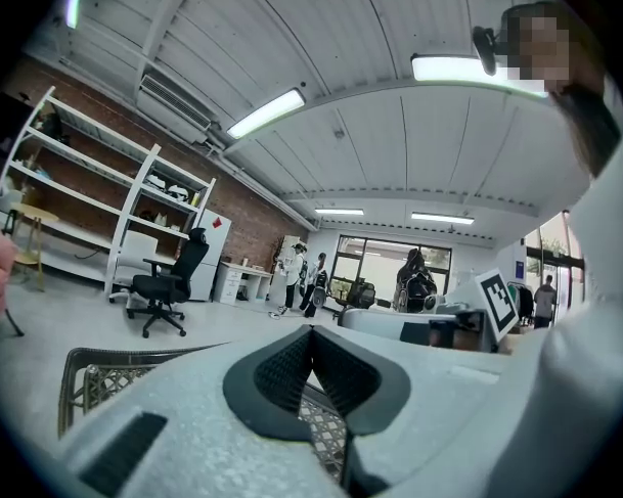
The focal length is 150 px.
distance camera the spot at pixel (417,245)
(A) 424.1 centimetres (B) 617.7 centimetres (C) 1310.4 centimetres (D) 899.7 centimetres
(A)
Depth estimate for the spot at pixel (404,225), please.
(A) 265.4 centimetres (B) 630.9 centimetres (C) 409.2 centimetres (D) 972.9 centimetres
(C)
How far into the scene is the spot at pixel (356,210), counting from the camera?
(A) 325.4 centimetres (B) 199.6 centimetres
(A)
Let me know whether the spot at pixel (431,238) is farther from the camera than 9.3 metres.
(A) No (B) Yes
(A)
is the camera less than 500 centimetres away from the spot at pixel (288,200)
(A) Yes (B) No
(A)
